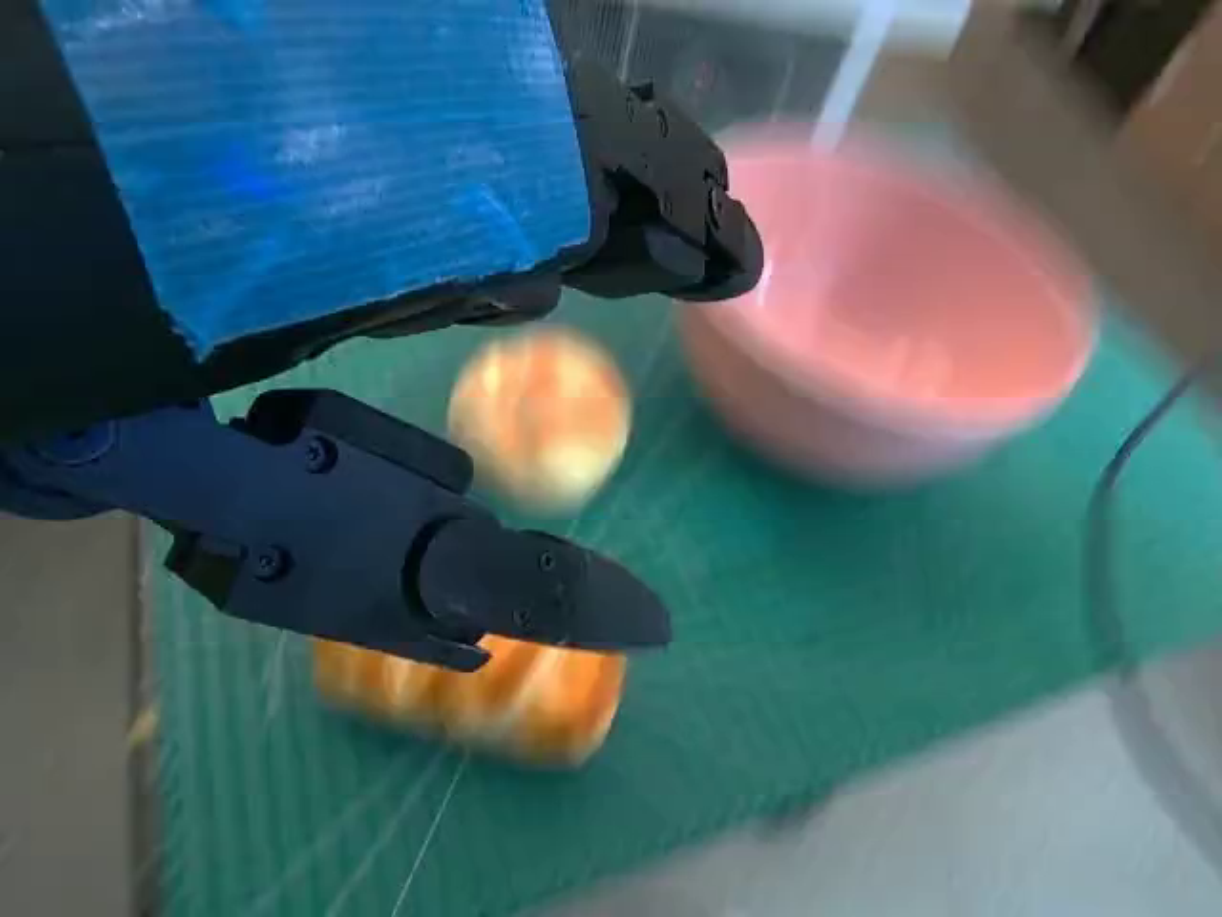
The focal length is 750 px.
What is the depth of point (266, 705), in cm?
26.5
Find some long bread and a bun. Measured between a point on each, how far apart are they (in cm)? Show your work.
Long bread: at (480, 698), depth ≈ 23.6 cm
Bun: at (537, 415), depth ≈ 30.4 cm
Offset across the image ≈ 9.4 cm
Depth offset = 30.4 - 23.6 = 6.8 cm
Straight-line distance = sqrt(offset across the image^2 + depth offset^2) = sqrt(9.4^2 + 6.8^2) = 11.6 cm
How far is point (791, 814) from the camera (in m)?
0.276
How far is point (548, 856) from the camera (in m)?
0.254
